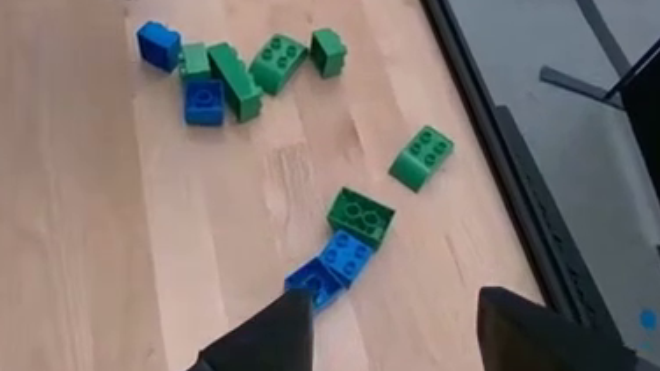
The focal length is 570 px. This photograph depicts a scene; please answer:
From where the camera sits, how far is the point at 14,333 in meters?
0.389

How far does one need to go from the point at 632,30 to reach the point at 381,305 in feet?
6.415

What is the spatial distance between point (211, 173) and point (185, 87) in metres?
0.079

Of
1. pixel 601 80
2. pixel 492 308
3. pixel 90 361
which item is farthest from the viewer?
pixel 601 80

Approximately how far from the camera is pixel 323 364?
0.408 metres

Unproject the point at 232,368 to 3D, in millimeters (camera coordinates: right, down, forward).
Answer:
(-12, 23, 70)

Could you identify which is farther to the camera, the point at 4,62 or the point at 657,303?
the point at 657,303

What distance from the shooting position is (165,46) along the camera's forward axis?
0.494 m

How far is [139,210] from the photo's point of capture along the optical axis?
448mm

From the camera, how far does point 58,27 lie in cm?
52.5

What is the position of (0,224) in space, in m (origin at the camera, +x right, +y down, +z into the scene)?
(-0.245, 0.029, 0.426)

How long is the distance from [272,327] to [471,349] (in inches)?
14.94

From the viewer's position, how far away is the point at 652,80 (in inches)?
63.88

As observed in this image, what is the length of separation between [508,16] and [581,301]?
1.660 meters

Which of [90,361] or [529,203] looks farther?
[529,203]

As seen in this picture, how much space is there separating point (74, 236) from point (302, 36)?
0.922 feet

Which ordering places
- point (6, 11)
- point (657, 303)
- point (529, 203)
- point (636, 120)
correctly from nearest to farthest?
1. point (529, 203)
2. point (6, 11)
3. point (657, 303)
4. point (636, 120)

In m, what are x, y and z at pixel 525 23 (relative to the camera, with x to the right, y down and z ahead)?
(0.657, -0.539, 1.917)

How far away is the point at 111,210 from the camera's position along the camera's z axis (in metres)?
0.444

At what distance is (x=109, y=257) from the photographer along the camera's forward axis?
42.5 cm

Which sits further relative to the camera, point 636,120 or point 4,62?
point 636,120

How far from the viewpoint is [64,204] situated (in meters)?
0.441

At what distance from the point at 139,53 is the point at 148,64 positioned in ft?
0.047
